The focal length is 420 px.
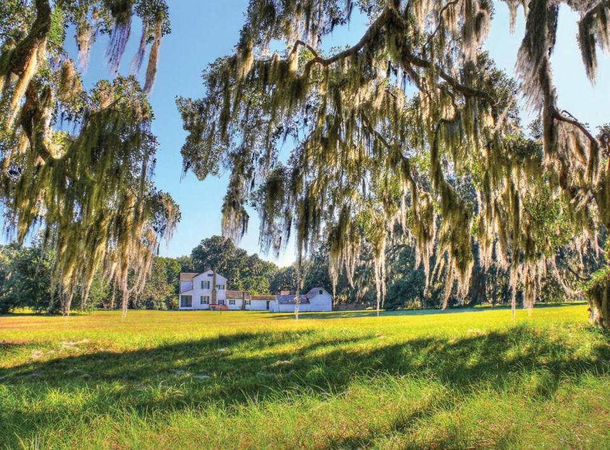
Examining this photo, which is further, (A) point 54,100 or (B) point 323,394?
(A) point 54,100

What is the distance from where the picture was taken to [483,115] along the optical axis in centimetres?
755

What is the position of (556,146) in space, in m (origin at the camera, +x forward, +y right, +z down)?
(6.56, 3.97, -1.24)

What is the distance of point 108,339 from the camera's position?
39.6 ft

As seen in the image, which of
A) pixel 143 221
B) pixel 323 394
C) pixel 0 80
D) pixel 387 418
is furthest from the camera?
pixel 143 221

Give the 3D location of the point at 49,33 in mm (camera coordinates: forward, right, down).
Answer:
(7078, -4351, -3254)

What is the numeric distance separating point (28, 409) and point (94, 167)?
3.82m

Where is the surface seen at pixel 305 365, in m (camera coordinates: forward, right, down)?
(8.59, 0.01, 2.91)

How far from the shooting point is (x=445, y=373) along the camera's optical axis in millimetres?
6875

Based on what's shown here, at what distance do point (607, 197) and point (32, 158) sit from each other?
32.8ft

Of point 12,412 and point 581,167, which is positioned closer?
point 12,412

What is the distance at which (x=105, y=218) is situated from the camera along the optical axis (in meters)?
8.30

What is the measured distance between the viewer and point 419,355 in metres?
8.85

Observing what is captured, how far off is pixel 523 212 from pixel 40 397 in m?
8.89

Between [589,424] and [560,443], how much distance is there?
25.5 inches

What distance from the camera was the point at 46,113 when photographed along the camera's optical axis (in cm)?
844

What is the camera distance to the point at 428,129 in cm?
741

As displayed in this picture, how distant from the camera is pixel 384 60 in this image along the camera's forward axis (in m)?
7.76

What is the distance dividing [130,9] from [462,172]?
6.48 m

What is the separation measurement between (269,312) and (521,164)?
4692cm

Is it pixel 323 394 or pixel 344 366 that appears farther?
pixel 344 366

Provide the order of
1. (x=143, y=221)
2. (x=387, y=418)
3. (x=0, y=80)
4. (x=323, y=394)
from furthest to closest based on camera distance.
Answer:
1. (x=143, y=221)
2. (x=0, y=80)
3. (x=323, y=394)
4. (x=387, y=418)

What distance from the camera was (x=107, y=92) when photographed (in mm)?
9000
